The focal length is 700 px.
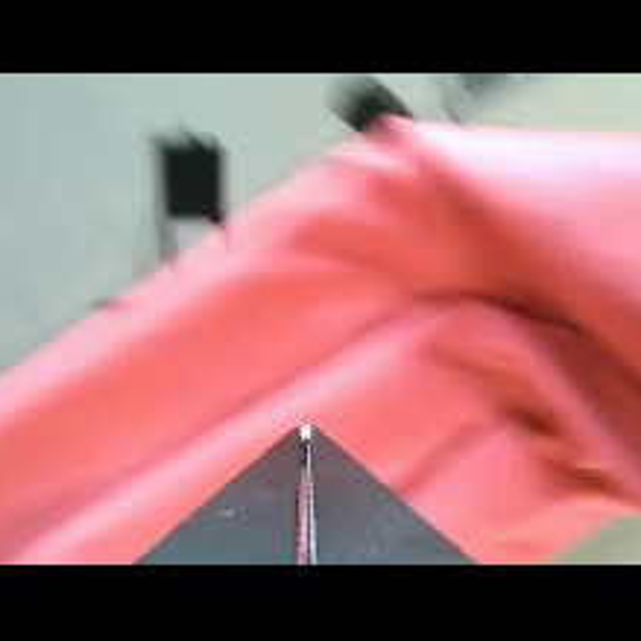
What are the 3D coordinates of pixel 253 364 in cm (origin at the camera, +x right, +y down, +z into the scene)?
(-2.6, 1.7, 26.7)

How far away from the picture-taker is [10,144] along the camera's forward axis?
23.9 cm

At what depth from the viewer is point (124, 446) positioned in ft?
0.870

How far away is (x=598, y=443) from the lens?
11.52 inches

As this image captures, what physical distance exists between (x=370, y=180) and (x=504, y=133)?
54 mm

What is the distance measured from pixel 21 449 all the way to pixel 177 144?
0.127 metres

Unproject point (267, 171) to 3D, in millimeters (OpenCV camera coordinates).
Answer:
(-19, -54, 255)

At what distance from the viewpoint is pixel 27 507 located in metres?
0.263

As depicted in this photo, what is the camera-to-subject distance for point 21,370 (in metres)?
0.254

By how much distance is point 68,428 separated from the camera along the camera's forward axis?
0.260m

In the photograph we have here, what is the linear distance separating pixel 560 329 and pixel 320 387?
0.325ft

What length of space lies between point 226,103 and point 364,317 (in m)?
0.093

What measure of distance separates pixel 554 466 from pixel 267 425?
12.1 centimetres

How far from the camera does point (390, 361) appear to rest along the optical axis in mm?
275

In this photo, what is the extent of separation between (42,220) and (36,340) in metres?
0.044

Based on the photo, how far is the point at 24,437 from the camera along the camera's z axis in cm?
25.8

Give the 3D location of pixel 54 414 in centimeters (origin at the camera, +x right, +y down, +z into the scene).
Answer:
(-9.9, 3.5, 25.9)

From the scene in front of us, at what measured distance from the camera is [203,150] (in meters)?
0.251
